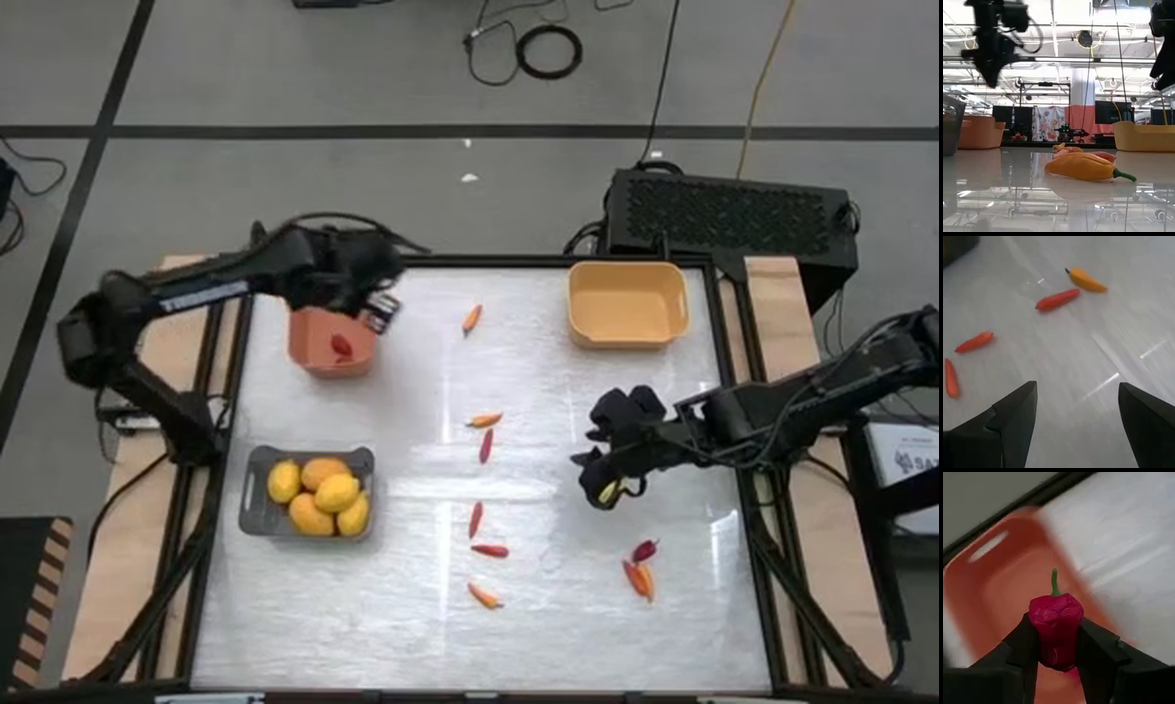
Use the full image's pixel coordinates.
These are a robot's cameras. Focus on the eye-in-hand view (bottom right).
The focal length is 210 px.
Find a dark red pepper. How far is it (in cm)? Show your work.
Location: (1055, 630)
Opposite edges: (1028, 615), (1079, 623)
Apparent size = √((1079 − 1028)² + (623 − 615)²) = 52 px
Physical size ≈ 2.2 cm
Depth = focal length × physical size ÷ apparent size = 210 × 2.2 ÷ 52 = 8.9 cm
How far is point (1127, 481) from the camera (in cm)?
25.7
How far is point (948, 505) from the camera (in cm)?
113.7
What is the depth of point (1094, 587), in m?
0.262
